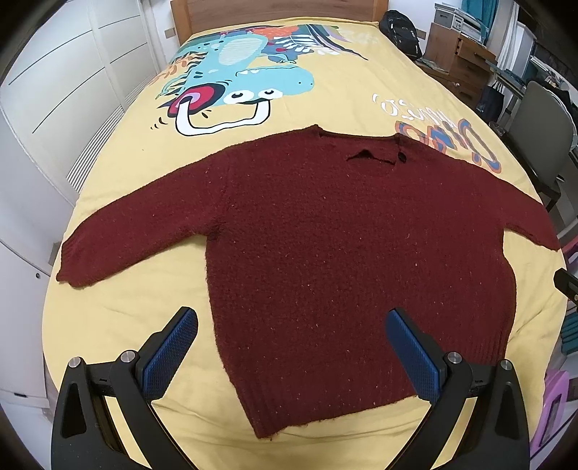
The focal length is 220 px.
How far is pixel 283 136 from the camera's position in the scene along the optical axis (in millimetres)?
366

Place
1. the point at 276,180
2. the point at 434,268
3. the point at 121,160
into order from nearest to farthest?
1. the point at 434,268
2. the point at 276,180
3. the point at 121,160

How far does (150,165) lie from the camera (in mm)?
382

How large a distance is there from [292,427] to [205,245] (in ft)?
0.87

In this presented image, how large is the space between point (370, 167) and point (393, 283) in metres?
0.20

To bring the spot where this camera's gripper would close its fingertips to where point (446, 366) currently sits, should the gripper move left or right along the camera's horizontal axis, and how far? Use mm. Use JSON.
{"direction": "right", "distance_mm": 57}

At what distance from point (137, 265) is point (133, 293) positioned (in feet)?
0.14

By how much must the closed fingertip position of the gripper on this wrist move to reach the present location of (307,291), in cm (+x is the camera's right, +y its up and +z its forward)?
(2.0, -2.2, 12.8)

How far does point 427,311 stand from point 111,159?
2.455 feet

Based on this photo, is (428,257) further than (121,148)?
No

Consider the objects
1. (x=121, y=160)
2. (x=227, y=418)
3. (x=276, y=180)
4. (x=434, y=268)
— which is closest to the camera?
(x=227, y=418)

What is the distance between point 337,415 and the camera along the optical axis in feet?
0.65

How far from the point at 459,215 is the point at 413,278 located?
0.16 metres

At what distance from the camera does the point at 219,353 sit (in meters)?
0.23

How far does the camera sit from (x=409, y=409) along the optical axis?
0.633 feet

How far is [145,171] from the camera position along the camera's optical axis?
37.3cm

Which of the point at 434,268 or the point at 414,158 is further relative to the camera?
the point at 414,158

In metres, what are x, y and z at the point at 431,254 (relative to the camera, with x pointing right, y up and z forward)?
(0.200, -0.015, 0.269)

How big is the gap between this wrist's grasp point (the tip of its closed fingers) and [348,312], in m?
0.14

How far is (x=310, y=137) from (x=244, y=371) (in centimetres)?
37.6

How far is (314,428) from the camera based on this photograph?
0.638ft

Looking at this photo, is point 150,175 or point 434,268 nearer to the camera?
point 434,268

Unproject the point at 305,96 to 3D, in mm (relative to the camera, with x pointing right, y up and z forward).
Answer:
(37, 380, 480)

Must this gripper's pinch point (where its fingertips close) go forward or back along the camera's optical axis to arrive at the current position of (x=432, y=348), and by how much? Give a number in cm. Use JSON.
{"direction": "back", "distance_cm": 6.1}

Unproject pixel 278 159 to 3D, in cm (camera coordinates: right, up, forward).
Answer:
(-2.1, 13.9, 34.7)

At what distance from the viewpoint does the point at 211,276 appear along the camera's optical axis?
10.55 inches

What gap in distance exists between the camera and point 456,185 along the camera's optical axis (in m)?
0.32
